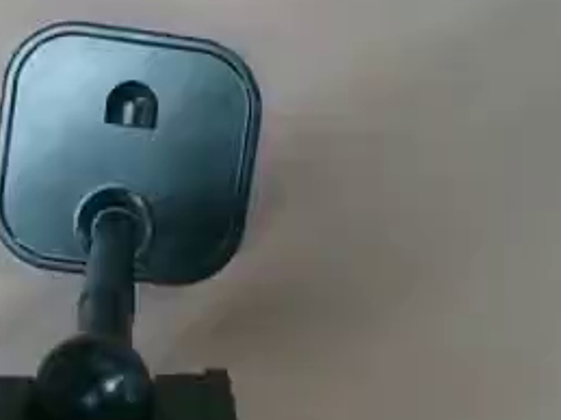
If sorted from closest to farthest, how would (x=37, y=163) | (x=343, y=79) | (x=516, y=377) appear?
(x=37, y=163) → (x=343, y=79) → (x=516, y=377)

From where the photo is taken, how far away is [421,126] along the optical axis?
440 millimetres

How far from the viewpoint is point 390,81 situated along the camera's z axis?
434 millimetres

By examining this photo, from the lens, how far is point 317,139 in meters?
0.43

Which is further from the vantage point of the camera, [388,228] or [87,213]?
[388,228]

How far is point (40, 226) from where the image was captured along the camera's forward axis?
0.40m

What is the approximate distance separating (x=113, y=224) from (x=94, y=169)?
0.091 ft

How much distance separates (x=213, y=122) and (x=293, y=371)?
0.14m

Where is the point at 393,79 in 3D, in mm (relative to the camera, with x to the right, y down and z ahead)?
(56, -67, 435)

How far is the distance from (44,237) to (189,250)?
71mm

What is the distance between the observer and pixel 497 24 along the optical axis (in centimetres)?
44.2

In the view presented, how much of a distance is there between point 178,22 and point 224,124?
58 mm

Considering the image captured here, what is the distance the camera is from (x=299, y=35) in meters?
0.42

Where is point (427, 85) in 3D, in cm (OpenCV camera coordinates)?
(7.3, -6.4, 43.8)

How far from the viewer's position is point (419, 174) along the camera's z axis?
44.2 centimetres

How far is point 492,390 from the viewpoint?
1.512 ft

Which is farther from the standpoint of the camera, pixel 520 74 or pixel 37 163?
pixel 520 74
